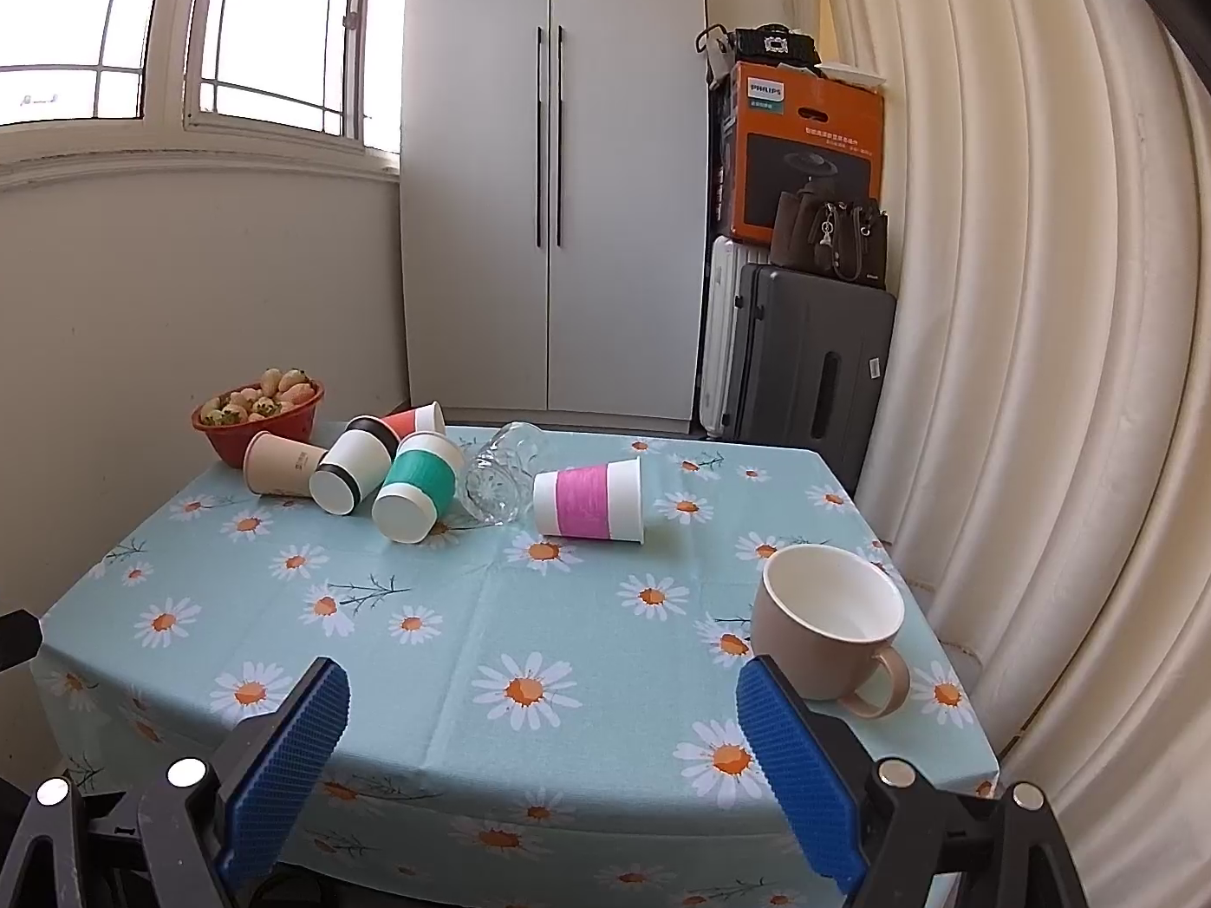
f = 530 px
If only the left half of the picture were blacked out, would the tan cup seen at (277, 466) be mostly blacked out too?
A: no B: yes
B
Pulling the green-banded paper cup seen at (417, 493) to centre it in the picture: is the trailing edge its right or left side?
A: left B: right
A
